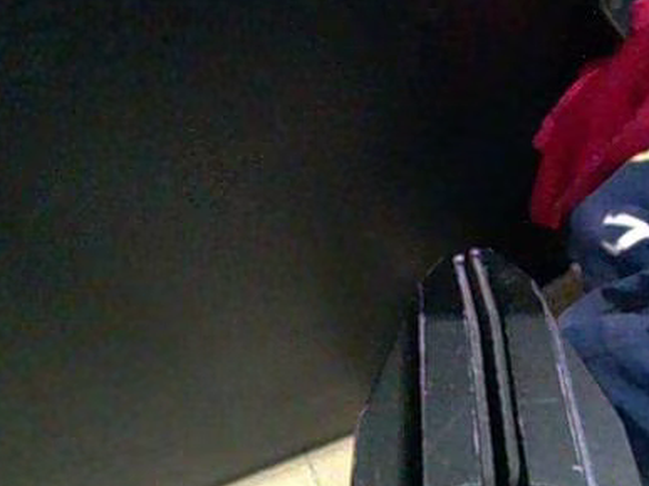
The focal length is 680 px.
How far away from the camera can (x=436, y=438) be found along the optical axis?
0.071m

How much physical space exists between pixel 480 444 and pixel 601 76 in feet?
1.183

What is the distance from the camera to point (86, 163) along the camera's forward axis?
1.258ft

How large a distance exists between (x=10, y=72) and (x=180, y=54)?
0.253ft

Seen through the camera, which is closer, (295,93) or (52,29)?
(52,29)

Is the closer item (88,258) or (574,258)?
(574,258)

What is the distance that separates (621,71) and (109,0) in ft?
0.876

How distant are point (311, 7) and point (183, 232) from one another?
0.172 metres

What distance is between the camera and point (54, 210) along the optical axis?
15.77 inches

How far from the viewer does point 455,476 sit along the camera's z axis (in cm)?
6.8

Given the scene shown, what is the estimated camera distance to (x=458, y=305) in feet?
0.292

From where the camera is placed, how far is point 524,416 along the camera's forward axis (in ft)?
0.237

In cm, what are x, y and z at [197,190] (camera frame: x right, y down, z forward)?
(-7.8, -3.3, 42.9)

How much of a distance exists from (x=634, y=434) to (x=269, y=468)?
1.944 ft

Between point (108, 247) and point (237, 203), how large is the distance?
0.082 meters

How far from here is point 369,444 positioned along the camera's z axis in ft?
0.253

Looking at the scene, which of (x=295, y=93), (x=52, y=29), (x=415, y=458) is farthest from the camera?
(x=295, y=93)

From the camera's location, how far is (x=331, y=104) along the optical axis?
0.416 metres

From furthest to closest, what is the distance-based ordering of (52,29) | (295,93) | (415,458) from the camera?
(295,93) > (52,29) > (415,458)

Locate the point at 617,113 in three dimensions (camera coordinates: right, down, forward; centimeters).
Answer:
(16.5, -7.3, 36.6)

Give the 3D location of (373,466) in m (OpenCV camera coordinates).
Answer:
(0.005, 0.024, 0.074)

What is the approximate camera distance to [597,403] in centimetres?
7.5
